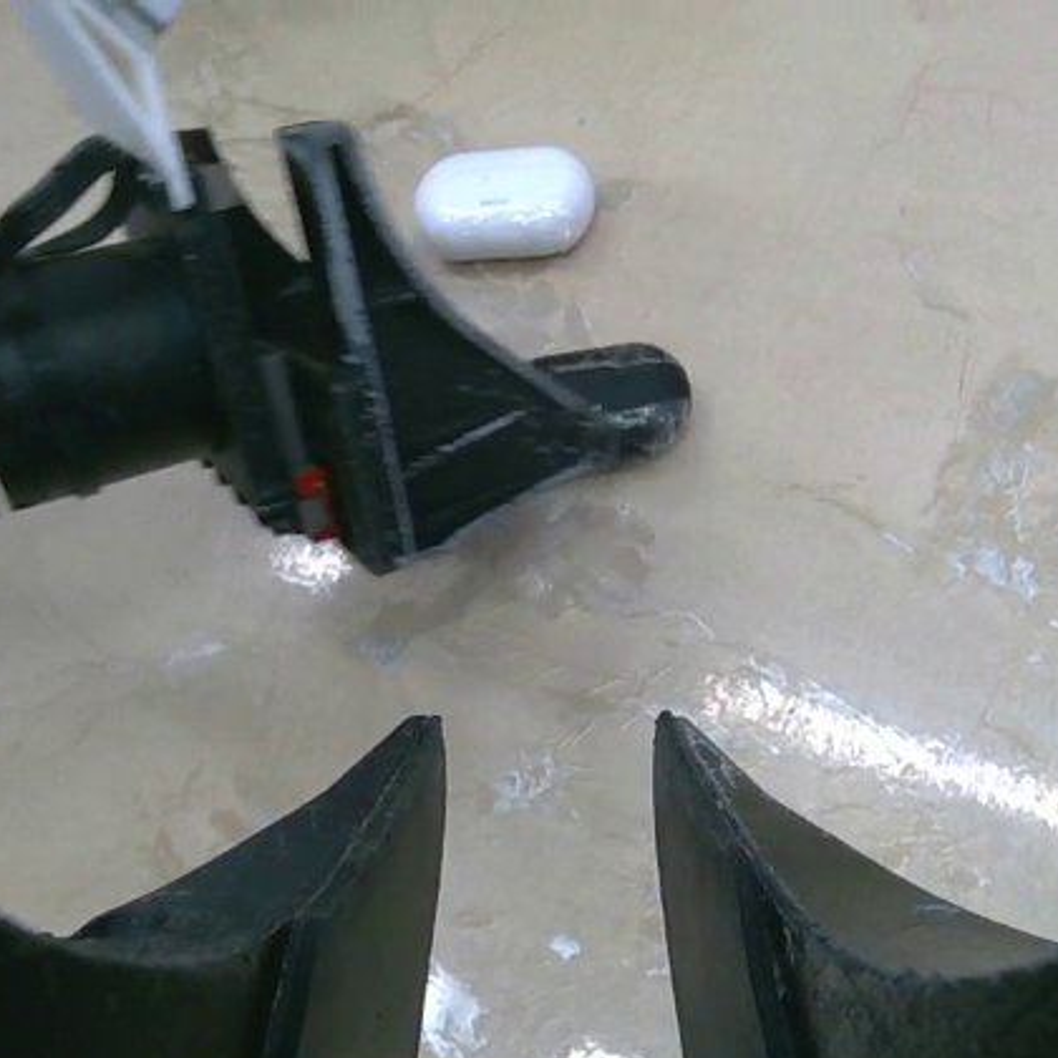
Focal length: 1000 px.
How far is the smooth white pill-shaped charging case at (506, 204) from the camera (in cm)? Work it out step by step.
True span ≈ 6.4 cm
Edges: (416, 213), (592, 196)
Apparent span = √((592 - 416)² + (213 - 196)²) = 177 px
Depth = focal length × true span / apparent span = 1000 × 6.4 / 177 = 36.2 cm
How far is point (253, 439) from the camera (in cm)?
23.9
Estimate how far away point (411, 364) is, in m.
0.236
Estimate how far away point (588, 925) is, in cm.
30.6
